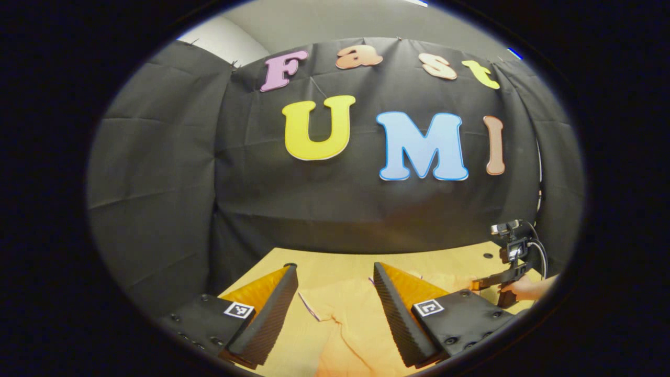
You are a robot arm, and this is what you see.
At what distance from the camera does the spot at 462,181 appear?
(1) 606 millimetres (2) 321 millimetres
(1) 606 millimetres

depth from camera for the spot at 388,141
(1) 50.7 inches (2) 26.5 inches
(2) 26.5 inches

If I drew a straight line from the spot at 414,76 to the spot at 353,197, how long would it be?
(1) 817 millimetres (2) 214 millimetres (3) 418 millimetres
(1) 817 millimetres

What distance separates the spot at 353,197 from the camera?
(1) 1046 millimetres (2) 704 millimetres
(2) 704 millimetres

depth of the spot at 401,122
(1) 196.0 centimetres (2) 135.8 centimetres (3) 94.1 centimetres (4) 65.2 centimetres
(4) 65.2 centimetres

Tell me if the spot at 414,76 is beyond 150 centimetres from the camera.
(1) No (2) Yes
(1) No

